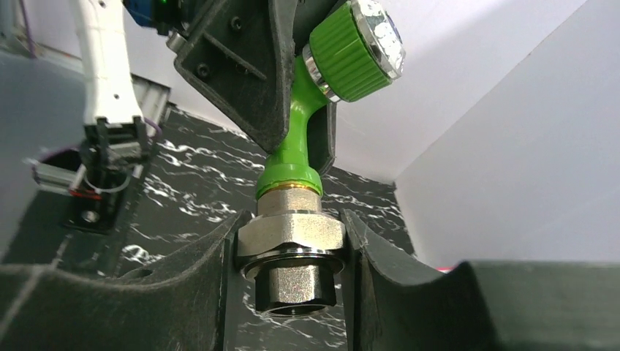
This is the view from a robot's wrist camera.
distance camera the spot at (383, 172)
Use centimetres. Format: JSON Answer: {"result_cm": 104.6}
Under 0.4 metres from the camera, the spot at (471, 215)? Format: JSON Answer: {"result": false}
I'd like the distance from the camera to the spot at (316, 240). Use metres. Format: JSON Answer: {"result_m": 0.104}
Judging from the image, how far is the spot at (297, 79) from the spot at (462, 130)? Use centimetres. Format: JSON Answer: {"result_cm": 87.2}
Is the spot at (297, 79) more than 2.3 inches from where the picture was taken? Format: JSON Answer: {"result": true}
